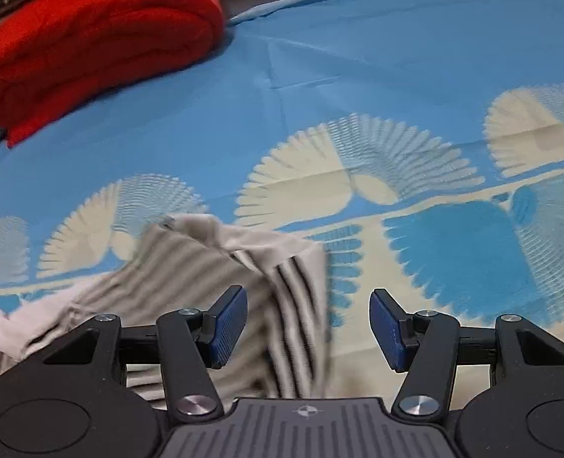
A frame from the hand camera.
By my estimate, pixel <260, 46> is 0.630 metres from the camera.
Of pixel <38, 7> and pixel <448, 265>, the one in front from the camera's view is pixel <448, 265>.
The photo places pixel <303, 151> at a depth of 0.443 metres.
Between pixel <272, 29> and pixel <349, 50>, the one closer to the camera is pixel <349, 50>.
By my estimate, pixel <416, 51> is 0.514 metres from the camera.
